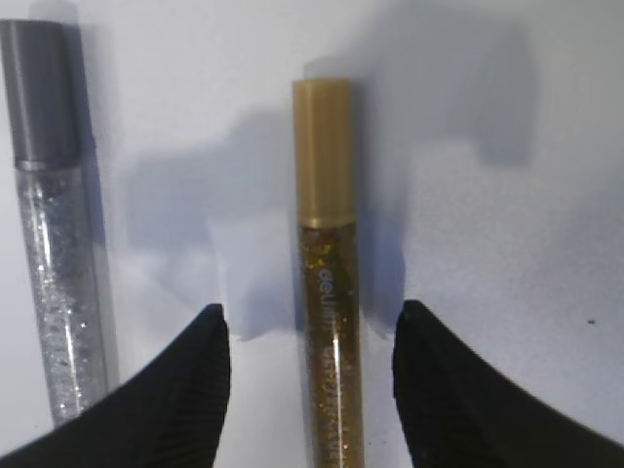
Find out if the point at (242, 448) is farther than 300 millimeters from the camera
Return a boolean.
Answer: false
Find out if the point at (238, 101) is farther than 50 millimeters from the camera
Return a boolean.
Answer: true
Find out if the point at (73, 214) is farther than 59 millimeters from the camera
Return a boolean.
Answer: true
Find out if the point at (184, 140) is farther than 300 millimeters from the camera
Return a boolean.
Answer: false
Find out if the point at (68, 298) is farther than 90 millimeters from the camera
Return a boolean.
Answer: true
